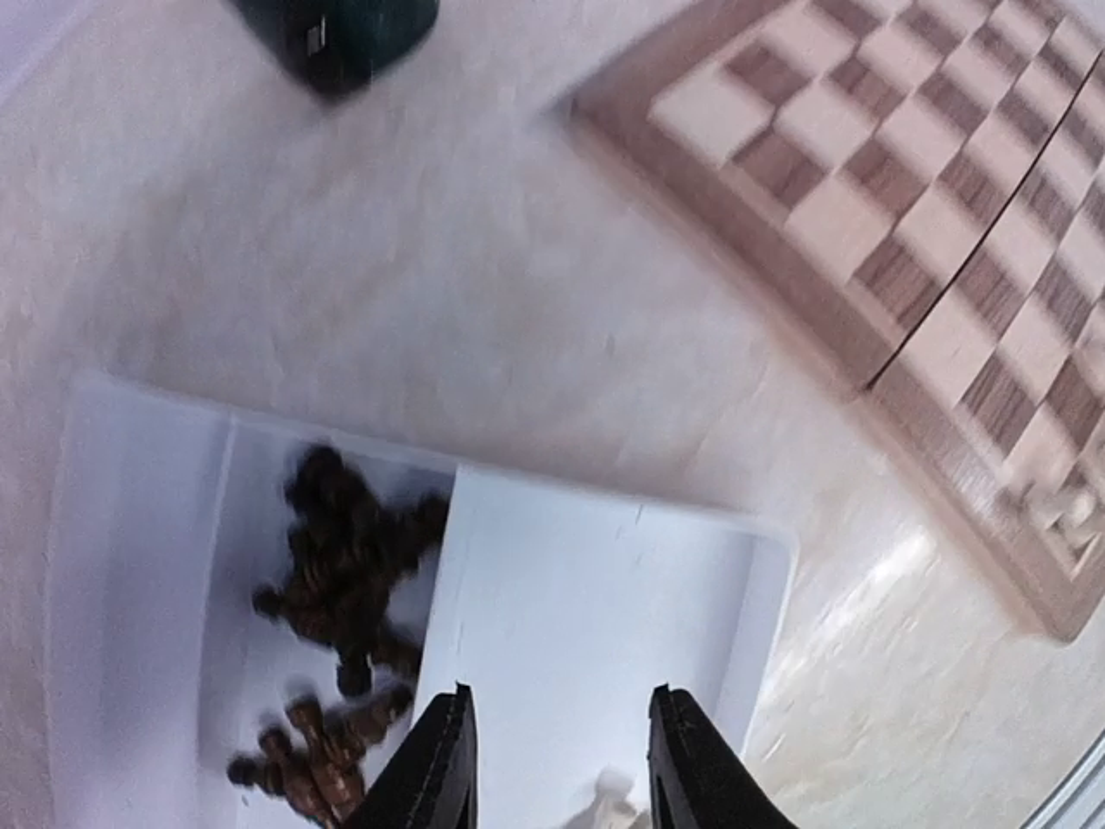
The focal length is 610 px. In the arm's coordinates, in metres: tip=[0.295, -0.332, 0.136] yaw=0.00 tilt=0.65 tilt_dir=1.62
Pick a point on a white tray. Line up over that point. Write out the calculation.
White tray: pixel (574, 600)
Spot straight below the gripper: (571, 624)
Error right in the image ≈ 0.001 m
Error up in the image ≈ 0.008 m
Image right, in the arm's axes = (cos(yaw), sin(yaw)) = (cos(0.00), sin(0.00)) = (1.000, 0.000)
Image up, in the arm's axes = (-sin(yaw), cos(yaw)) = (0.000, 1.000)
Move = error right · image right + error up · image up = 0.001 · (1.000, 0.000) + 0.008 · (0.000, 1.000) = (0.001, 0.008) m
Target = tip + move = (0.295, -0.332) + (0.001, 0.008) = (0.296, -0.324) m
Distance to move = √(0.001² + 0.008²) = 0.008 m
Lined up to begin with (within 0.02 m)? 0.008 < 0.02, so yes
